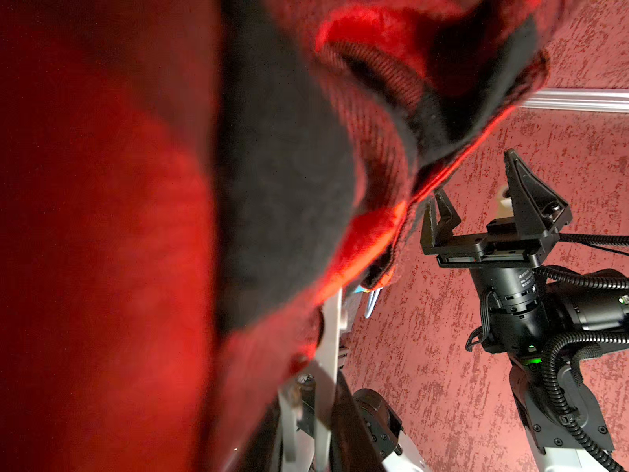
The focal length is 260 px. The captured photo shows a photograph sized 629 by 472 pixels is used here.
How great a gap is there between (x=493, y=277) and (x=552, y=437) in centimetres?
14.6

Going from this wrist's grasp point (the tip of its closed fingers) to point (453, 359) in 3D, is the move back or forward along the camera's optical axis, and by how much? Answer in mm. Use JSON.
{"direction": "forward", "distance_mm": 520}

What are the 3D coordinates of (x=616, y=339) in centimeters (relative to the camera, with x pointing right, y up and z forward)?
(29.0, -9.3, 26.5)

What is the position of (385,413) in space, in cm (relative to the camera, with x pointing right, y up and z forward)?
(9.1, -21.4, 34.6)

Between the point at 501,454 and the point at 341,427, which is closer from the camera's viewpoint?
the point at 341,427

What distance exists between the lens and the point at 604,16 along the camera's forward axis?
511mm

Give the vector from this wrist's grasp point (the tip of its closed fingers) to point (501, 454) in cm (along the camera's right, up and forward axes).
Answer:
(37.9, -36.2, 45.3)

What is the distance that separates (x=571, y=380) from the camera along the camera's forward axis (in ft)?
0.844

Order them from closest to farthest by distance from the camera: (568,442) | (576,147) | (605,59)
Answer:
(568,442) → (605,59) → (576,147)

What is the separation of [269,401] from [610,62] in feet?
2.962

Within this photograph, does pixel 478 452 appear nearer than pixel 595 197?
Yes

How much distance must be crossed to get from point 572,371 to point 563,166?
585mm

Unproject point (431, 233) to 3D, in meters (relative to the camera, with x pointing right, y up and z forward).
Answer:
(0.139, 0.003, 0.322)

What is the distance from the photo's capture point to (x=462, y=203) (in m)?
0.700

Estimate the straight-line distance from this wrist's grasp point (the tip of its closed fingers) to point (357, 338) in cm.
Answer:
64.3

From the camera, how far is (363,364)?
26.56 inches

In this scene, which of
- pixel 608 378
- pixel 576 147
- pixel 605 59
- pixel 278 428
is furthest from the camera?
pixel 576 147

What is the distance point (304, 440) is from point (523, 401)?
31.4 centimetres

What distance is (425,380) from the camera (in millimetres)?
622

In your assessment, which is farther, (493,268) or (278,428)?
(493,268)

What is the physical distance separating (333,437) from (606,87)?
3.108 ft

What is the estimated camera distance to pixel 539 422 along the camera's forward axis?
0.267m

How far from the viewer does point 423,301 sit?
668 mm

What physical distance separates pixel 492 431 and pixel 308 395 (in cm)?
69.4

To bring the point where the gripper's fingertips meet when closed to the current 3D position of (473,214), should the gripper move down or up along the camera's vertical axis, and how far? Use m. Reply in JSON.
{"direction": "up", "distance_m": 0.100}

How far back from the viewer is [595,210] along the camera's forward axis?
0.602 metres

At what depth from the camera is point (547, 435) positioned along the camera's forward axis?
262 millimetres
